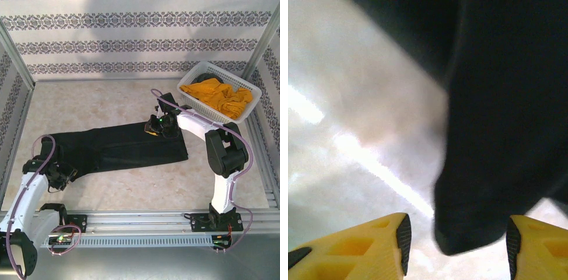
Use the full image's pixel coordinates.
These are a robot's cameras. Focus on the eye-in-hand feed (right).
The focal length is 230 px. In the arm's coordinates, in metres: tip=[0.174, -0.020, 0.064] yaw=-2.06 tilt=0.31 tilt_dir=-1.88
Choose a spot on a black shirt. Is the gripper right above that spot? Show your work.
Black shirt: at (537, 116)
Spot straight below the gripper: (431, 162)
Gap right in the image: about 0.066 m
Gap up in the image: about 0.026 m
Image right, in the arm's axes = (cos(yaw), sin(yaw)) = (cos(-2.06), sin(-2.06)) = (-0.470, -0.883)
Image up, in the arm's axes = (-sin(yaw), cos(yaw)) = (0.883, -0.470)
Move = gap right * image right + gap up * image up = 0.066 * (-0.470, -0.883) + 0.026 * (0.883, -0.470) = (-0.008, -0.070) m
Target = tip + move = (0.174, -0.020) + (-0.008, -0.070) = (0.166, -0.090) m
Distance to move = sqrt((-0.008)^2 + (-0.070)^2) = 0.070 m
Lined up (within 0.02 m)? 0.070 >= 0.02, so no
